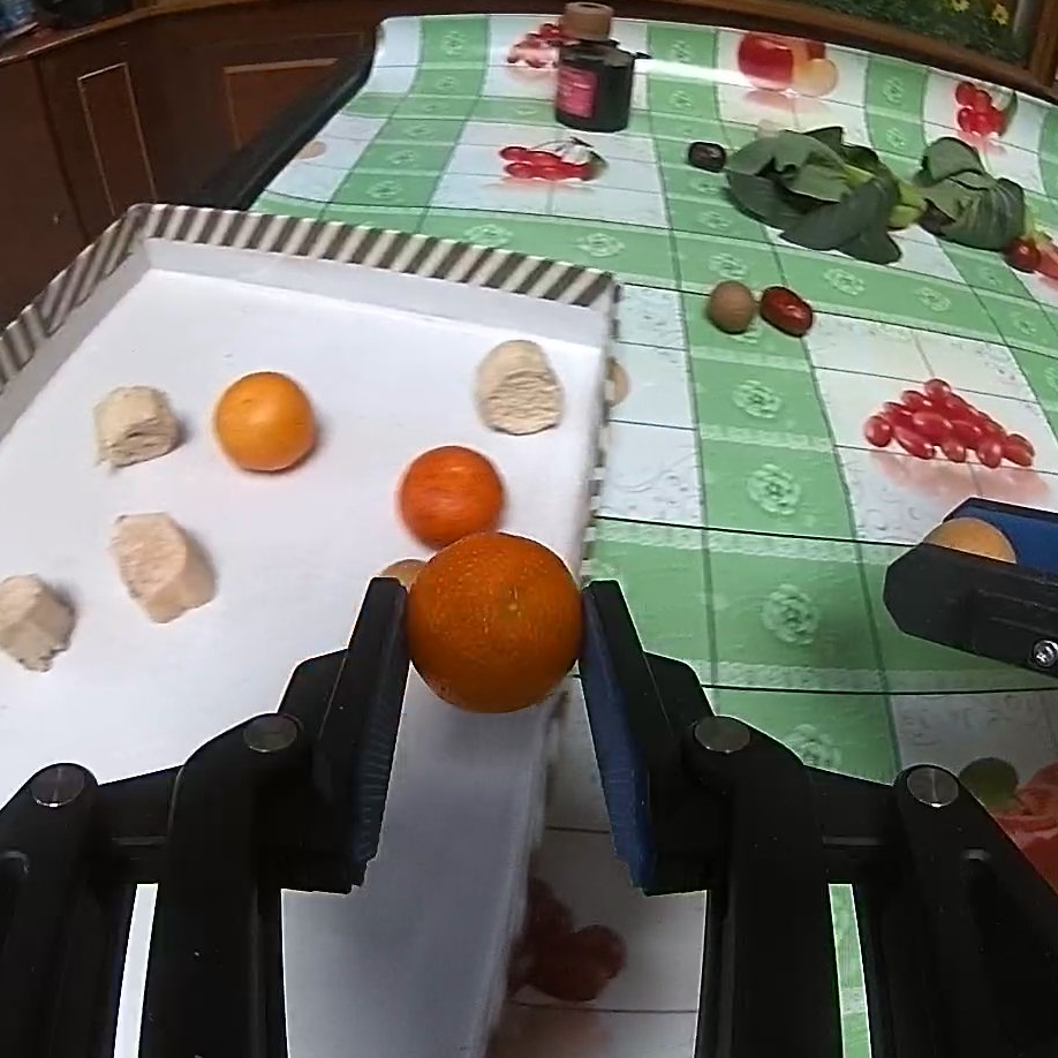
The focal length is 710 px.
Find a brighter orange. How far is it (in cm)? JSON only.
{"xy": [496, 609], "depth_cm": 10.8}
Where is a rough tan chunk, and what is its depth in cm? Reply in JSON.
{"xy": [163, 567], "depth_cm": 18.8}
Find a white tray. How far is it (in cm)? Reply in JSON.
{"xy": [182, 292], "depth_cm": 30.5}
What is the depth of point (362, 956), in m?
0.14
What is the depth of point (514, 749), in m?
0.18
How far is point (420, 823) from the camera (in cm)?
16.1
